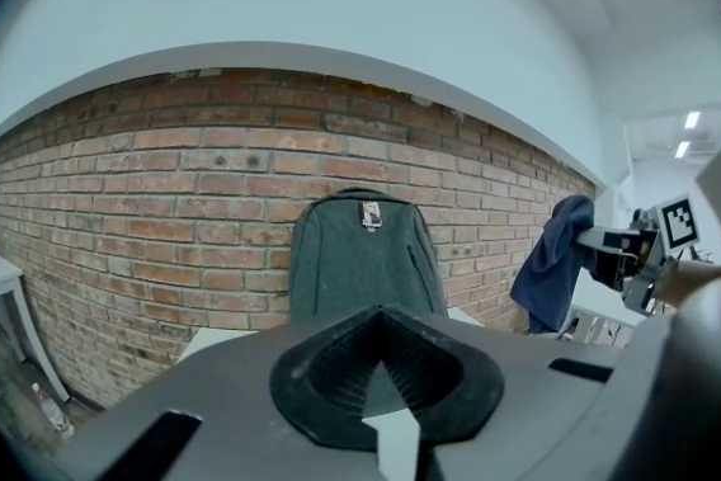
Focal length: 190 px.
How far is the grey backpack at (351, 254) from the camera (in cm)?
36.5
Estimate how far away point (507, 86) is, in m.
0.492
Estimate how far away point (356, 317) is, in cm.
9.4
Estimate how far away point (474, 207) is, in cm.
63.0
